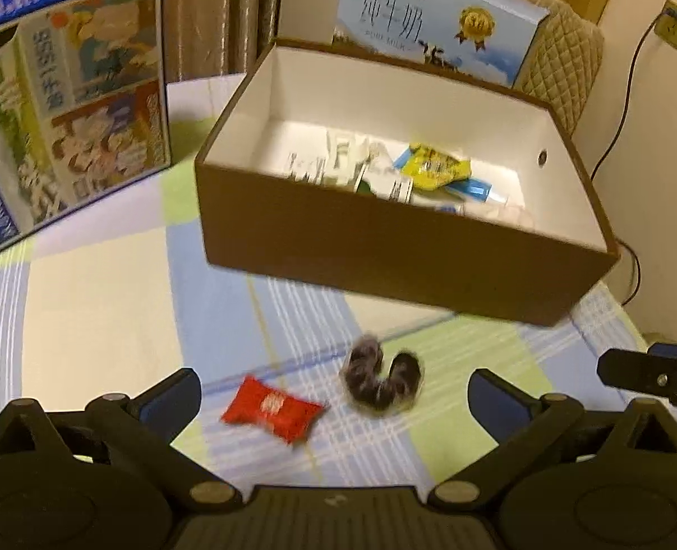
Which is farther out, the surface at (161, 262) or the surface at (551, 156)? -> Between the surface at (161, 262) and the surface at (551, 156), the greater distance from the camera belongs to the surface at (551, 156).
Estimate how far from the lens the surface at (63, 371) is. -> The camera sees the surface at (63, 371) at a depth of 0.275 m.
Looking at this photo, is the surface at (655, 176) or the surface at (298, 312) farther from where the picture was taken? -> Of the surface at (655, 176) and the surface at (298, 312), the more distant from the viewpoint is the surface at (655, 176).
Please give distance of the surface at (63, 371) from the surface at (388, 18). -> Going straight from the surface at (63, 371) to the surface at (388, 18) covers 0.548 m.
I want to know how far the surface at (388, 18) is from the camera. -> The surface at (388, 18) sits 0.485 m from the camera.
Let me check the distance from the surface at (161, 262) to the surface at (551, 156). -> The Euclidean distance from the surface at (161, 262) to the surface at (551, 156) measures 0.427 m.
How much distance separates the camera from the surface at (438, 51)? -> The photo places the surface at (438, 51) at a depth of 0.483 m.
